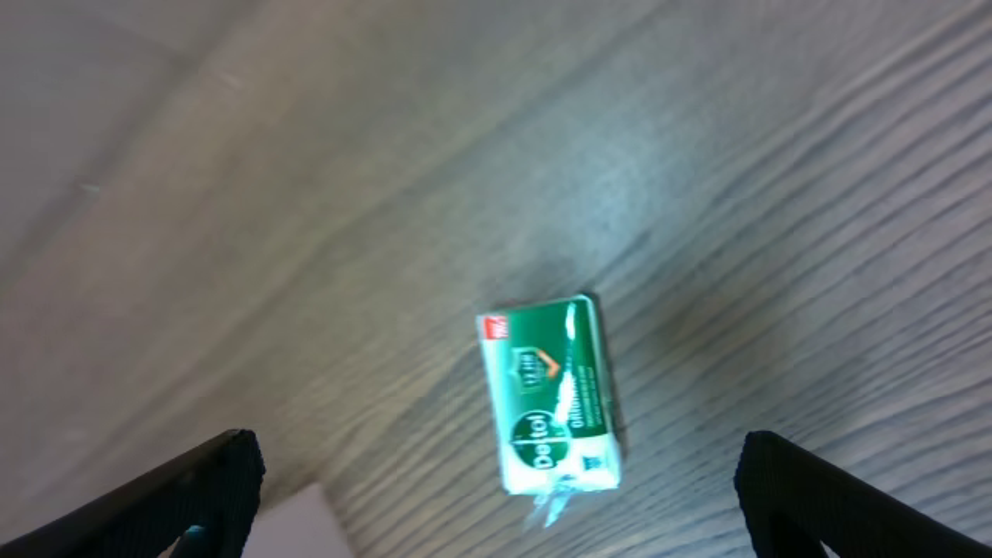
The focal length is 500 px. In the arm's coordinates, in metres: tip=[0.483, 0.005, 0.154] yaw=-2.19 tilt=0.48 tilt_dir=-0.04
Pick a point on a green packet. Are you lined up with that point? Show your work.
Green packet: at (543, 338)
Spot straight below the gripper: (576, 344)
Gap right in the image ≈ -0.016 m
Gap up in the image ≈ 0.002 m
Image right, in the arm's axes = (cos(yaw), sin(yaw)) = (cos(-2.19), sin(-2.19)) = (-0.580, -0.814)
Image up, in the arm's axes = (-sin(yaw), cos(yaw)) = (0.814, -0.580)
Move = gap right × image right + gap up × image up = -0.016 × (-0.580, -0.814) + 0.002 × (0.814, -0.580) = (0.011, 0.012) m
New position = tip + move = (0.483, 0.005) + (0.011, 0.012) = (0.494, 0.017) m
Length of the move = √(0.011² + 0.012²) = 0.016 m
Lined up (within 0.02 m)? 0.016 < 0.02, so yes
